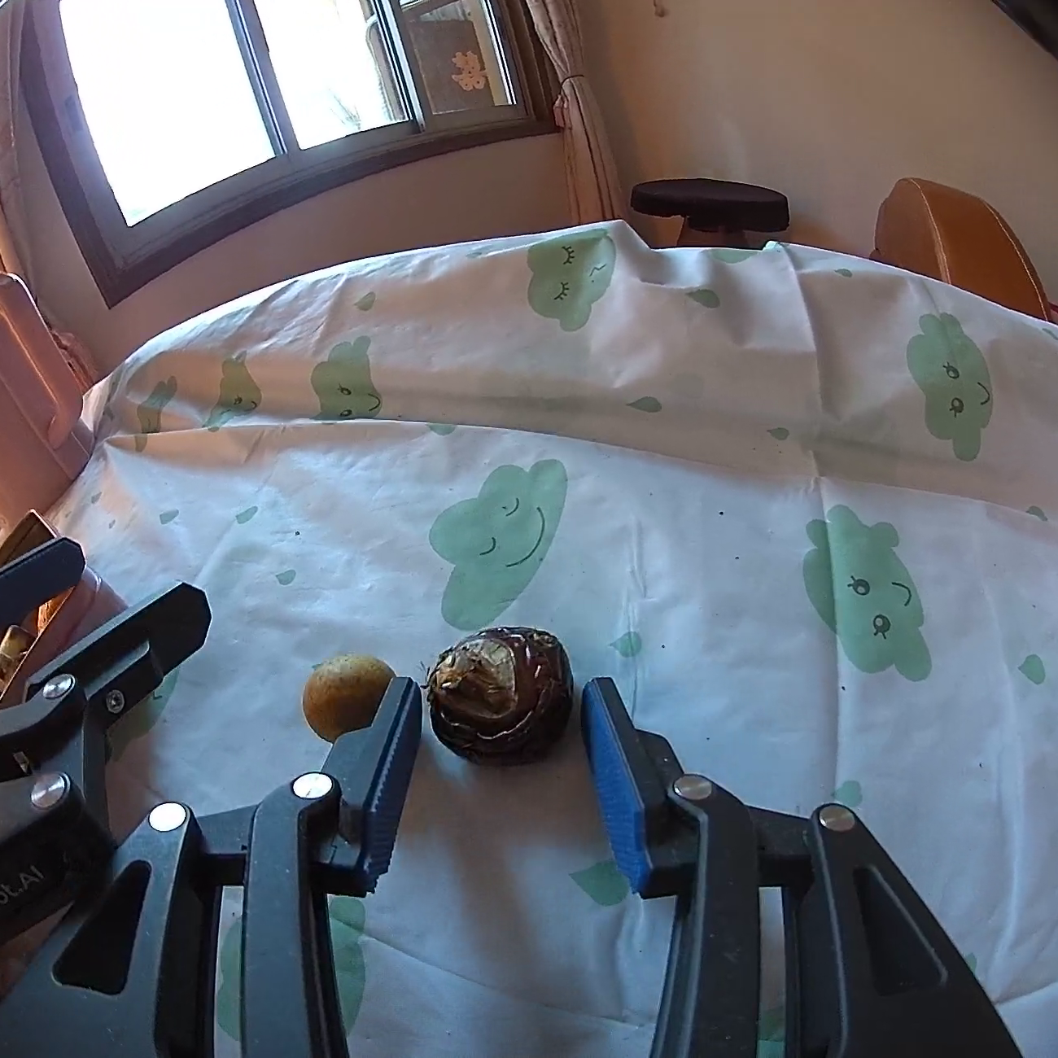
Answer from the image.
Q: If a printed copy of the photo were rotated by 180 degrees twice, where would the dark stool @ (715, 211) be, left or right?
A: Right
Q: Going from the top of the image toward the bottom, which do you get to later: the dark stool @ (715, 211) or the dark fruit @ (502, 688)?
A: The dark fruit
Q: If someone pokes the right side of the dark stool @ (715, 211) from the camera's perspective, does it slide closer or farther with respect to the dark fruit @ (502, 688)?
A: Closer
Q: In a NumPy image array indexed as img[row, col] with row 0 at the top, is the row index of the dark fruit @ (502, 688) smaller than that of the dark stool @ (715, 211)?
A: No
